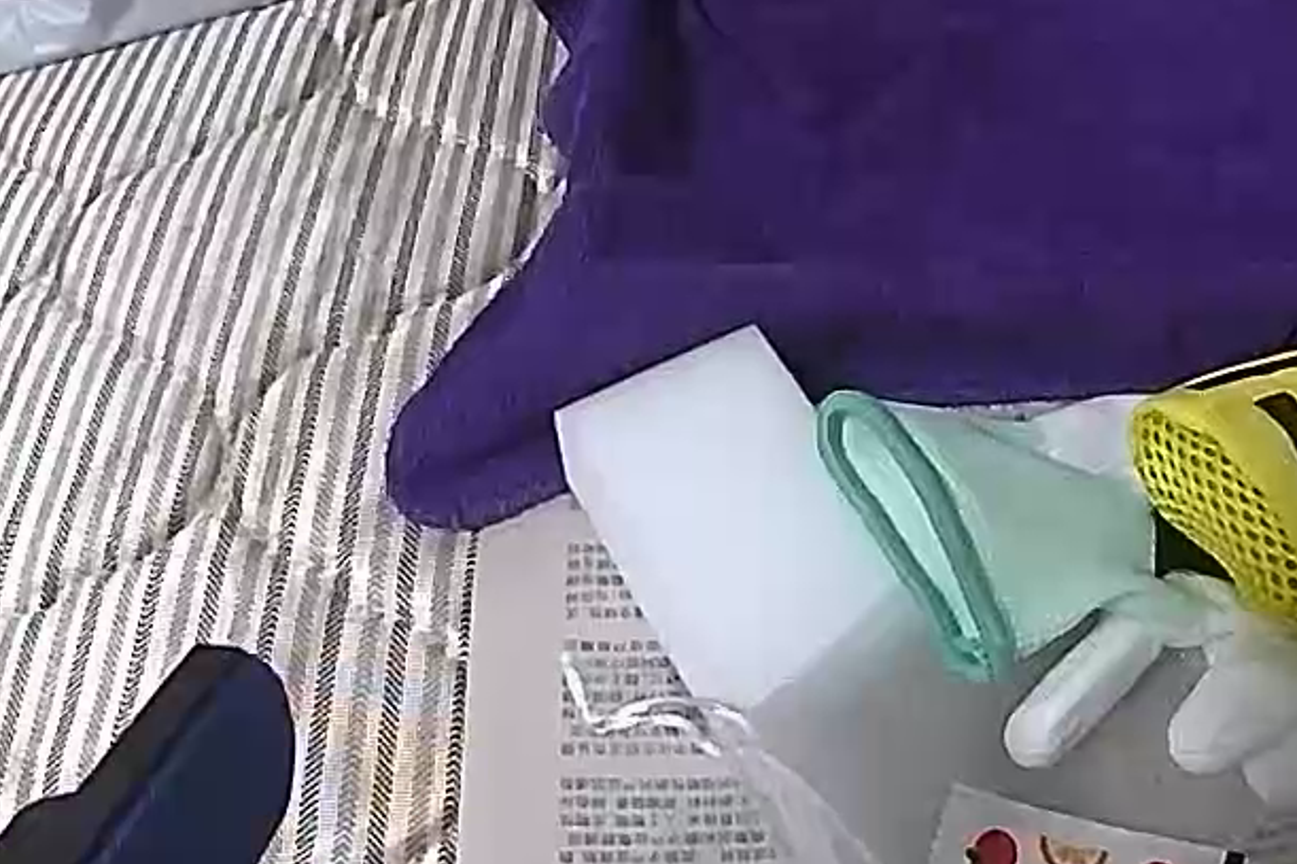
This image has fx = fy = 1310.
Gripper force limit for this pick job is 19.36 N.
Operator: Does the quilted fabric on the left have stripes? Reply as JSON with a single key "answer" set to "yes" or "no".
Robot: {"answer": "yes"}
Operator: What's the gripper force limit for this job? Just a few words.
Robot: 19.36 N
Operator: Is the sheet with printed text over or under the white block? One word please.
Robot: Under
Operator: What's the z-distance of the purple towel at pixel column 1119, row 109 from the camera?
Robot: I'd say 382 mm.
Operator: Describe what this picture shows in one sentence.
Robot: A close-up of a quilted surface with a large purple fabric item, a plain white block, a mint-cuffed item, a yellow mesh item and some printed paper.
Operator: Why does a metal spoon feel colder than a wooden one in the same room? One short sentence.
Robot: Metal conducts heat away from your hand faster than wood does.
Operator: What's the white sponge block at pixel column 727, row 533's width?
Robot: About 45 mm.
